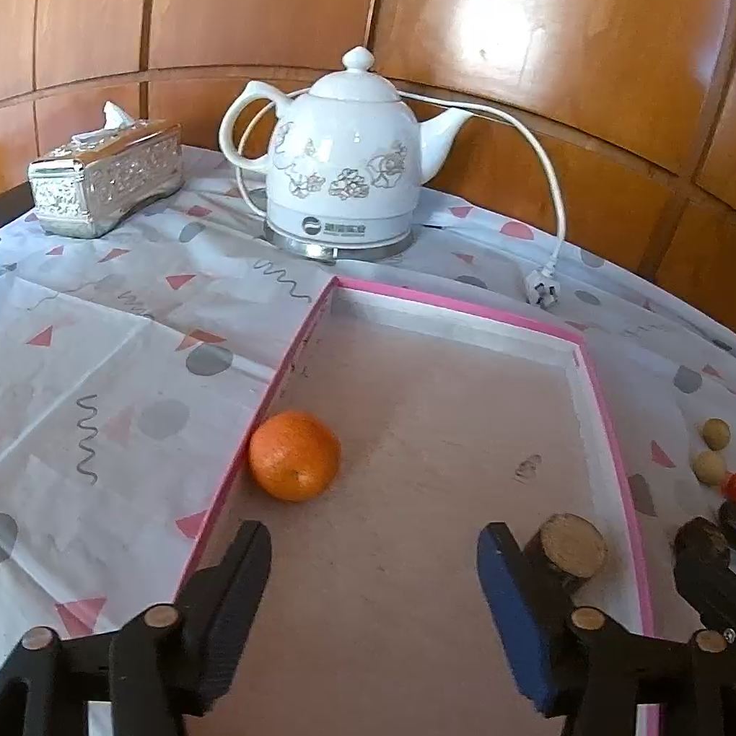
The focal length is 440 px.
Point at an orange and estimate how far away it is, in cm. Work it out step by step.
Position in the image: (294, 454)
Endpoints: (259, 425), (327, 486)
Span in the image = sqrt((327 - 259)**2 + (486 - 425)**2) = 91 px
Real span ~ 4.0 cm
Depth = focal length * real span / span in the image = 440 * 4.0 / 91 = 19.3 cm
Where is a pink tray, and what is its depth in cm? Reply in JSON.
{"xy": [374, 705], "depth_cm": 14.2}
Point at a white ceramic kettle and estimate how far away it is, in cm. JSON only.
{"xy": [349, 158], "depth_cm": 32.2}
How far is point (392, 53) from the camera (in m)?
0.383
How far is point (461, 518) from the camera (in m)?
0.210
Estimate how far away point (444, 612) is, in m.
0.174
